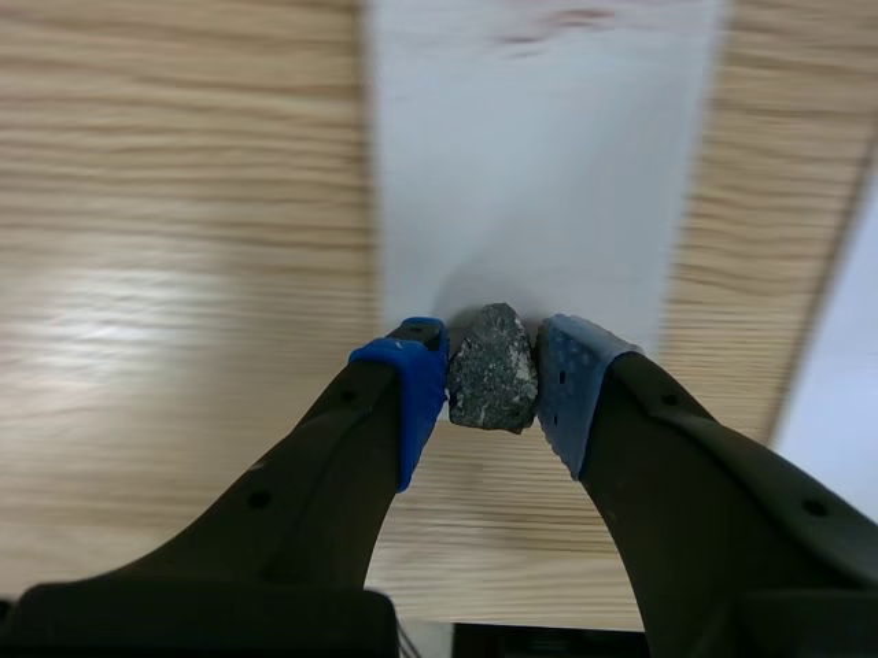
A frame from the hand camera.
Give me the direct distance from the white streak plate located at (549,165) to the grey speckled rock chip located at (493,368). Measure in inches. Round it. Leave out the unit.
2
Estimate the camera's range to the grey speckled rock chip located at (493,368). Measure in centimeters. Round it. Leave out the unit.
13
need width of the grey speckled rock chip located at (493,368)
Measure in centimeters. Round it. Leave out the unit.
2
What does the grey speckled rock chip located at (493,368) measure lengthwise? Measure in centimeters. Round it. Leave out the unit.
3
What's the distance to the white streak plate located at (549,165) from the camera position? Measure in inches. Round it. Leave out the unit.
4
